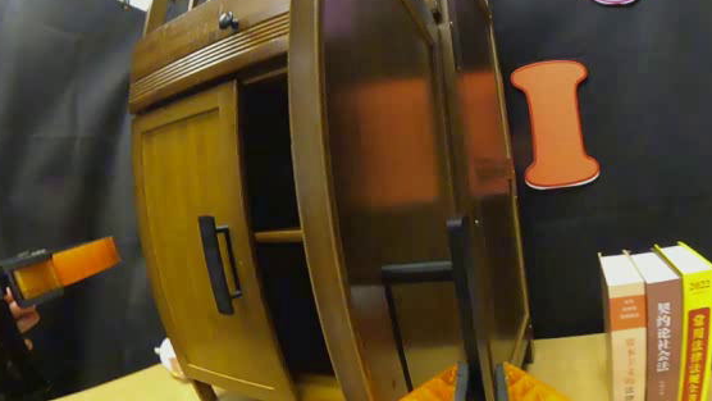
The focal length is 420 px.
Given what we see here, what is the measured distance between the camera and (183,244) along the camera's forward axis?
1.994 feet

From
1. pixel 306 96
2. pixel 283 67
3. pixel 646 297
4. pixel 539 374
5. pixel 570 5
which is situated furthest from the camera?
pixel 570 5

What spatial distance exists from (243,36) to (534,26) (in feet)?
2.27

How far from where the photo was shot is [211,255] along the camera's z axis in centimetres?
52.7

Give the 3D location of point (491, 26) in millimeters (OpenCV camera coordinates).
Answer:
(239, -377, 679)

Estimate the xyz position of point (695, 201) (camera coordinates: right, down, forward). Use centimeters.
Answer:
(73.4, 1.6, 66.8)

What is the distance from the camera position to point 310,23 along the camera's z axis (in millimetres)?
128

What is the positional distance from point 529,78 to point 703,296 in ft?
2.27

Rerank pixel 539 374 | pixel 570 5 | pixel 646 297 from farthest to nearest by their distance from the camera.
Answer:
pixel 570 5 > pixel 539 374 > pixel 646 297

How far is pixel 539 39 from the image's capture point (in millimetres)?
823

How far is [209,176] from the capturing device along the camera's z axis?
565mm

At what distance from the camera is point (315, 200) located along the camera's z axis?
13.2 centimetres

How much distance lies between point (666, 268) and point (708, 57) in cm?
68.1

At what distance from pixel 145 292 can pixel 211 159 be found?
1.16 meters

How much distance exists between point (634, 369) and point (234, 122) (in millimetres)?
623

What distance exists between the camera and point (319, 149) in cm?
13.0

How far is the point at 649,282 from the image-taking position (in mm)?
340

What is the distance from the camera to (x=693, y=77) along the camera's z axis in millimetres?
645

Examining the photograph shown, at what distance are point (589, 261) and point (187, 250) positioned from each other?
2.685ft

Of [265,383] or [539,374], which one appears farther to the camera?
[539,374]

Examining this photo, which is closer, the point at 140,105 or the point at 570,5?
the point at 140,105

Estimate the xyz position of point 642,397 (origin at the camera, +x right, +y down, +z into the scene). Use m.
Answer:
(0.328, 0.296, 0.363)

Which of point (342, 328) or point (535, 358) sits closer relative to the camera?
point (342, 328)
